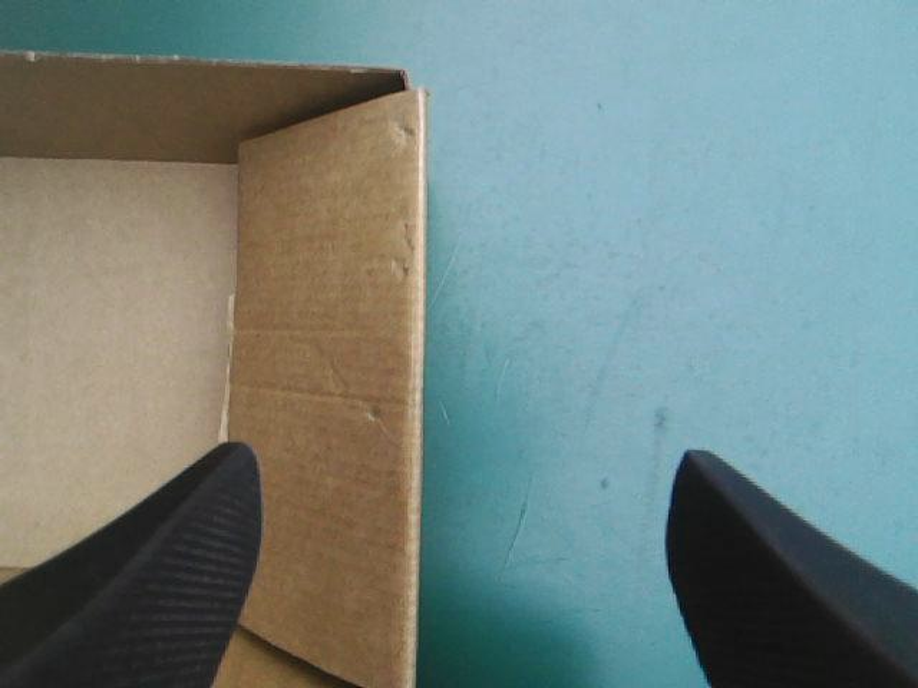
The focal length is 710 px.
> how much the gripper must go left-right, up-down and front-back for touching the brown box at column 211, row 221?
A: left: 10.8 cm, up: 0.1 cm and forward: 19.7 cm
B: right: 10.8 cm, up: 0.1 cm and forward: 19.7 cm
A: left: 10.8 cm, up: 0.1 cm and forward: 19.7 cm
